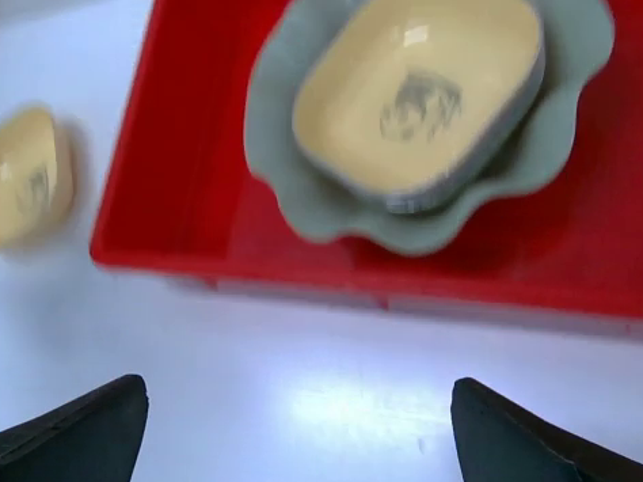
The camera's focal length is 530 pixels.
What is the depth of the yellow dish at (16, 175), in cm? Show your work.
Real size ≈ 14.1 cm
Edges: (16, 114), (16, 246)
Size in pixels = 246 − 114 = 132 px
Depth = focal length × real size / size in pixels = 530 × 14.1 / 132 = 56.6 cm
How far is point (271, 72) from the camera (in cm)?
37.6
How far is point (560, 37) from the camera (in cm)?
30.0
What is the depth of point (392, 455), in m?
0.35
